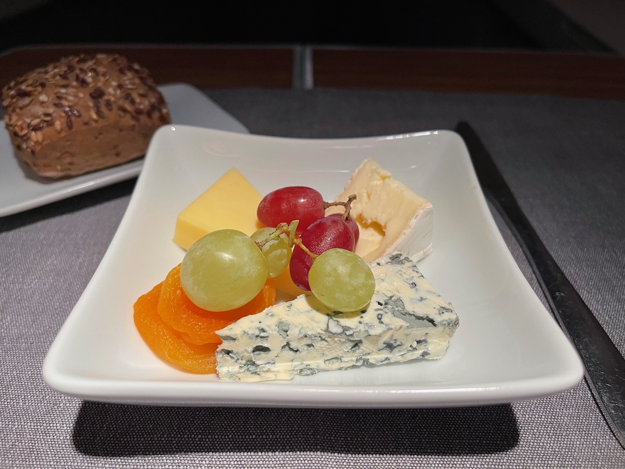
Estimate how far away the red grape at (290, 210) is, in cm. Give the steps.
Opposite edges: (257, 209), (324, 209)
Physical size: about 2.5 cm
Size in pixels = 324 - 257 = 67 px
Focal length: about 470 px
Distance = focal length * physical size / size in pixels = 470 * 2.5 / 67 = 17.5 cm
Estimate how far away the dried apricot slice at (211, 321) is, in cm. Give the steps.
Opposite edges: (158, 302), (274, 302)
Physical size: about 3.5 cm
Size in pixels = 274 - 158 = 116 px
Distance = focal length * physical size / size in pixels = 470 * 3.5 / 116 = 14.2 cm
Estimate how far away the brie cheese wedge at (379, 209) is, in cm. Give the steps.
Opposite edges: (369, 158), (369, 261)
Physical size: about 3.9 cm
Size in pixels = 261 - 158 = 103 px
Distance = focal length * physical size / size in pixels = 470 * 3.9 / 103 = 17.8 cm
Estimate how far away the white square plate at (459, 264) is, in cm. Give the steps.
Opposite edges: (43, 358), (582, 372)
Physical size: about 16.9 cm
Size in pixels = sqrt((582 - 43)^2 + (372 - 358)^2) = 539 px
Distance = focal length * physical size / size in pixels = 470 * 16.9 / 539 = 14.7 cm
